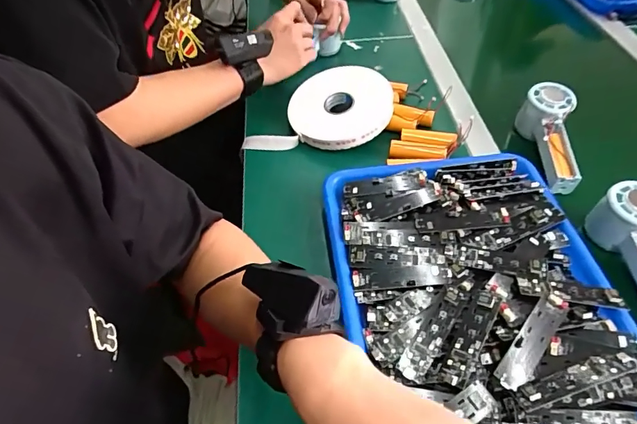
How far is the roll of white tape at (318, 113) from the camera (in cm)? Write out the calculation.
Edge pixels: (246, 137), (376, 136)
Real span ~ 18.1 cm
Span in the image = sqrt((376 - 246)**2 + (137 - 136)**2) = 130 px
Focal length ~ 420 px
Distance = focal length * real span / span in the image = 420 * 18.1 / 130 = 58.5 cm
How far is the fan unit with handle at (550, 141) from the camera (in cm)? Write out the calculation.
Edge pixels: (547, 81), (554, 193)
Real span ~ 14.5 cm
Span in the image = sqrt((554 - 547)**2 + (193 - 81)**2) = 112 px
Distance = focal length * real span / span in the image = 420 * 14.5 / 112 = 54.4 cm
